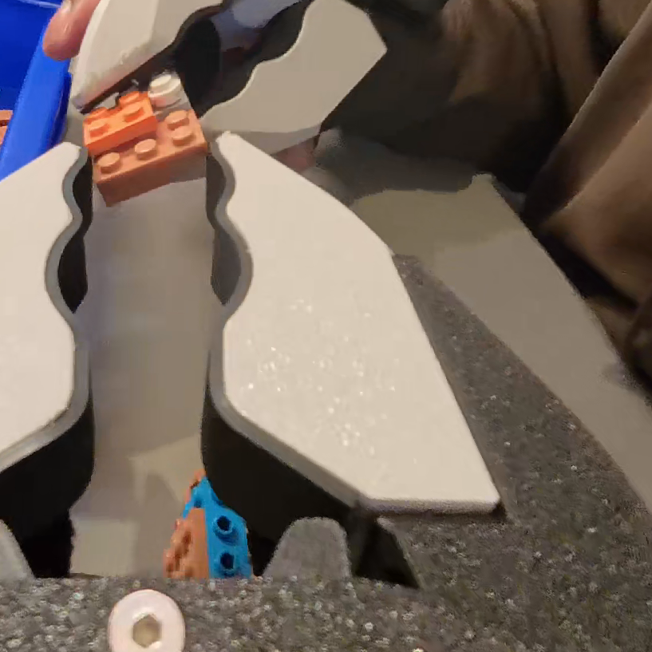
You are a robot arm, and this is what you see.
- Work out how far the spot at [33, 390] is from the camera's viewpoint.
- 2.8 inches
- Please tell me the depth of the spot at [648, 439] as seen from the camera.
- 12.3 inches
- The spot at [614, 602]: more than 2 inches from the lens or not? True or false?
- True
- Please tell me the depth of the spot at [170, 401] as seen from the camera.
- 8.6 inches
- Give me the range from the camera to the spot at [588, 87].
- 15.7 inches
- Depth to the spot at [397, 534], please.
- 2.7 inches
